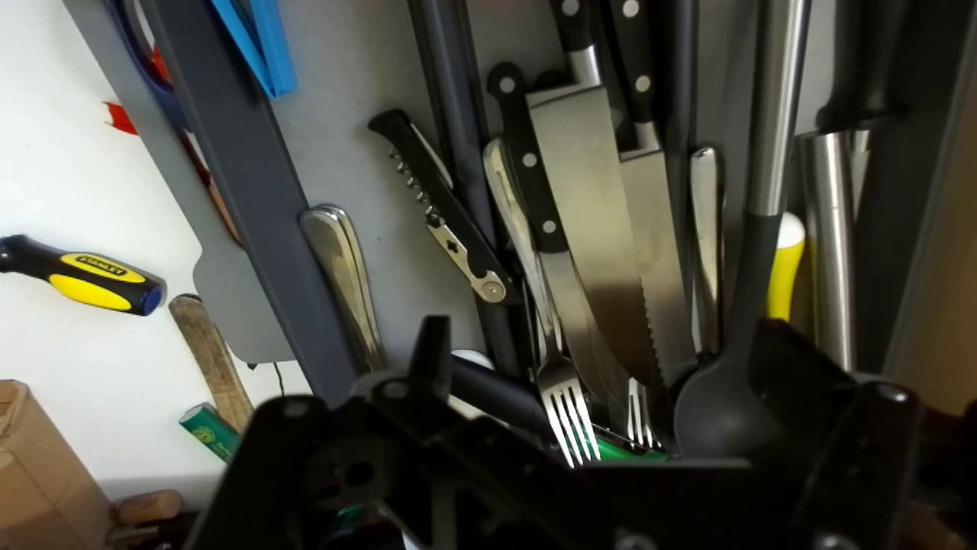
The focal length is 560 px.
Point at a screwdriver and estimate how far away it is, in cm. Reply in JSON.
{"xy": [87, 276], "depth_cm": 34.1}
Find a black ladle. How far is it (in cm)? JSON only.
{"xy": [724, 406], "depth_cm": 35.2}
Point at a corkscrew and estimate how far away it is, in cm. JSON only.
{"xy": [449, 215], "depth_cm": 30.5}
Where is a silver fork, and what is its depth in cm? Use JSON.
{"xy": [569, 406], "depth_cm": 35.6}
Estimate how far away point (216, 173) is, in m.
0.267
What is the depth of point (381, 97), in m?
0.285
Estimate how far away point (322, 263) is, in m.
0.336
